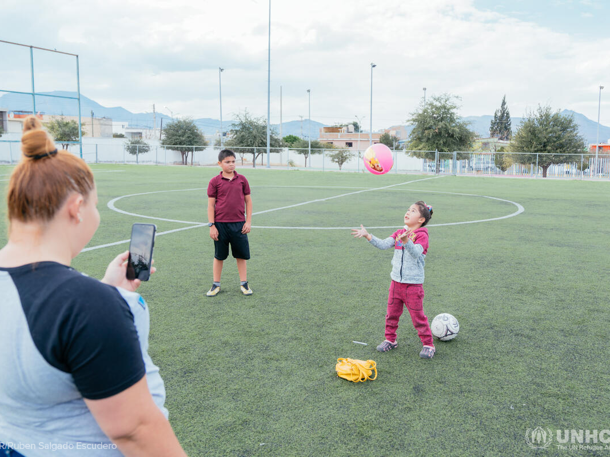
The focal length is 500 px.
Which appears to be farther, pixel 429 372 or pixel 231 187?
pixel 231 187

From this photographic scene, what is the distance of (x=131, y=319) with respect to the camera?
4.31 feet

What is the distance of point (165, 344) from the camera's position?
4588 mm

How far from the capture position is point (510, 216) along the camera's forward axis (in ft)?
44.2

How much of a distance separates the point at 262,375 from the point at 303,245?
5.25 meters

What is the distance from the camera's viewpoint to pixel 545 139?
42800mm

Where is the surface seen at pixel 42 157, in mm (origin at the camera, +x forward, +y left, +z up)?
(1324, 706, 190)

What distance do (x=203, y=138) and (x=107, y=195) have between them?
51531mm

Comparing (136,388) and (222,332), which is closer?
(136,388)

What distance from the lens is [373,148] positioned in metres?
9.63

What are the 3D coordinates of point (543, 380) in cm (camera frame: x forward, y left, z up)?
(401, -191, -121)

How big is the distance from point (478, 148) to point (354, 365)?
77.4 metres

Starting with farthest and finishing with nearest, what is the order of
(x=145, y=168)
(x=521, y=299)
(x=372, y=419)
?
1. (x=145, y=168)
2. (x=521, y=299)
3. (x=372, y=419)

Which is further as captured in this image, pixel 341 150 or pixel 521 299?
pixel 341 150

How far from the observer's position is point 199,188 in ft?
69.6

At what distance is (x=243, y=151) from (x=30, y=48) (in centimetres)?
2267

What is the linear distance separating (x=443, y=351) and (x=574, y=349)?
1.19 m

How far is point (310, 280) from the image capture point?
6.81 metres

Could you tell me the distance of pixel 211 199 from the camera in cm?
622

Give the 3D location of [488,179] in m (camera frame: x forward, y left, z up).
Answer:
(31.93, -11.69, 3.12)

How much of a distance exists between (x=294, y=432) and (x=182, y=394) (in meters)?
0.96

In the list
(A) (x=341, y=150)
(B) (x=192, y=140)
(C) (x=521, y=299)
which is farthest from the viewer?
(B) (x=192, y=140)

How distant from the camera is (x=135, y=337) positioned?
129 cm
